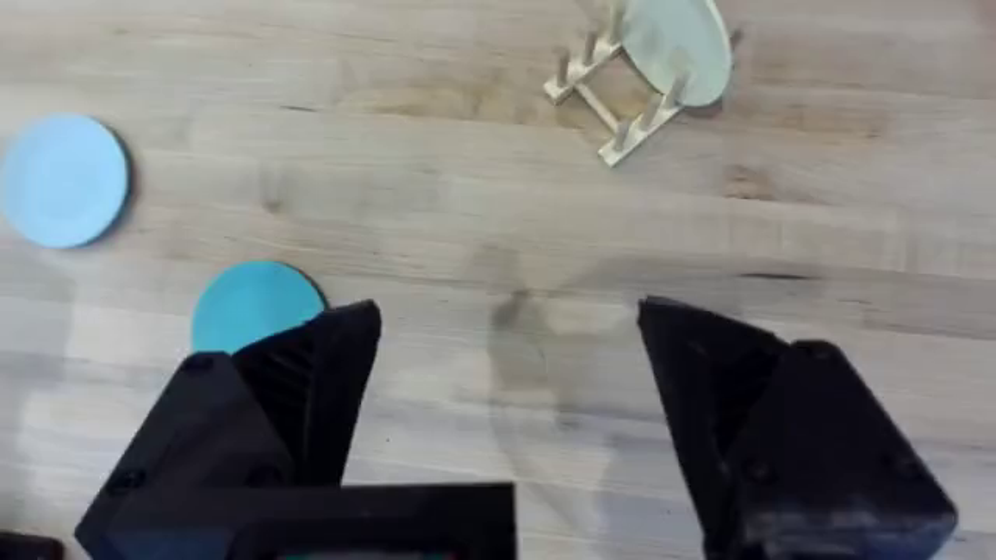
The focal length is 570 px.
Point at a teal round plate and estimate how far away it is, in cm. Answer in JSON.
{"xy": [260, 301], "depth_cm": 46.7}
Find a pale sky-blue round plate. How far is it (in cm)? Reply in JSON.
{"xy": [64, 176], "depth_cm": 48.6}
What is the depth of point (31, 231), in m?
0.48
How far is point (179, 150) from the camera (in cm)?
48.3
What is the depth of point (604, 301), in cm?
44.9
